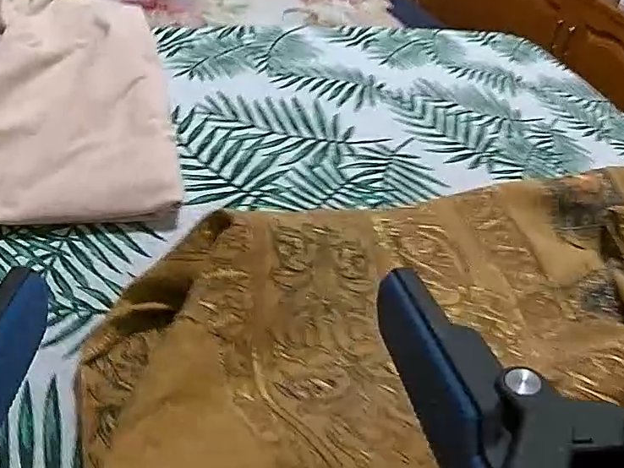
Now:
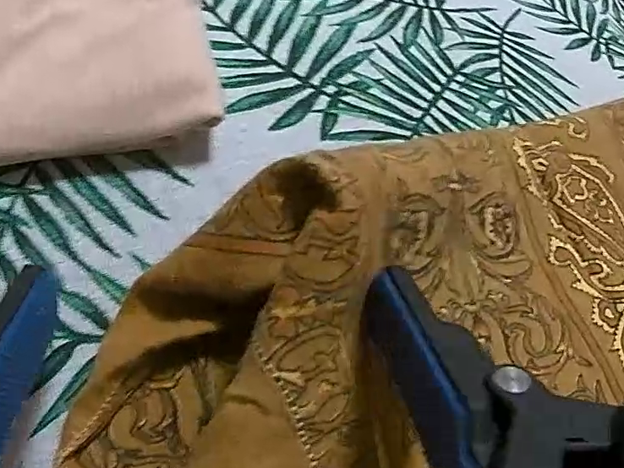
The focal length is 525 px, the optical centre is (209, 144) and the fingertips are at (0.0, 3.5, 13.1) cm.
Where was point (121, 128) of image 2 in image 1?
[124, 207]
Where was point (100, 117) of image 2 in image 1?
[112, 200]
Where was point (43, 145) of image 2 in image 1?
[79, 213]
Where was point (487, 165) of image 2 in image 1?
[347, 225]
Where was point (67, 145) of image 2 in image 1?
[93, 215]
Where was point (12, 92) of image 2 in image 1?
[61, 183]
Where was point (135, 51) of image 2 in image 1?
[134, 165]
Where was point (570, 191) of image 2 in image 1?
[414, 247]
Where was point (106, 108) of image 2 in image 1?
[115, 195]
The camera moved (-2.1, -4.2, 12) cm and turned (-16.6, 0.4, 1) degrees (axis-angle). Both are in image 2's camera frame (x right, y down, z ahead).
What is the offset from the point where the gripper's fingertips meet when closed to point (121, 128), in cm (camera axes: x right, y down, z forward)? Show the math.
Match in image 1: (124, 207)
Lens distortion: small
With the camera's turn undone = (124, 207) rotated by (16.6, -0.4, -1) degrees = (119, 55)
Disparity in y = 55 − 128 = -73 px
Pixels from centre = 55 − 144 = -89 px
Depth = (focal length × move down − pixels from centre × move ahead) / disparity = (525 × (-4.2) − (-89) × 12) / (-73) = (-2205 − (-1068)) / (-73) = -1137 / (-73) = 15.6 cm
Right of the camera = (x − centre x) × depth / focal length = (121 − 209) × 15.6 / 525 = -2.6 cm
Down from the camera = (y − centre y) × depth / focal length = (128 − 144) × 15.6 / 525 = -0.5 cm
Offset = (right, down, depth) − fingertips = (-2.6, -0.5, 15.6) − (0.0, 3.5, 13.1) = (-2.6, -4.0, 2.5) cm
Would closing now pinch that exact spot? no
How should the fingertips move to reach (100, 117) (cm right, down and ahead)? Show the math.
Match in image 1: (112, 200)
Lens distortion: small
With the camera's turn undone = (112, 200) rotated by (16.6, -0.4, -1) degrees = (107, 48)
Disparity in y = 48 − 117 = -69 px
Pixels from centre = 48 − 144 = -96 px
Depth = (focal length × move down − pixels from centre × move ahead) / disparity = (525 × (-4.2) − (-96) × 12) / (-69) = (-2205 − (-1152)) / (-69) = -1053 / (-69) = 15.3 cm
Right of the camera = (x − centre x) × depth / focal length = (100 − 209) × 15.3 / 525 = -3.2 cm
Down from the camera = (y − centre y) × depth / focal length = (117 − 144) × 15.3 / 525 = -0.8 cm
Offset = (right, down, depth) − fingertips = (-3.2, -0.8, 15.3) − (0.0, 3.5, 13.1) = (-3.2, -4.3, 2.2) cm
Would closing now pinch that exact spot? no
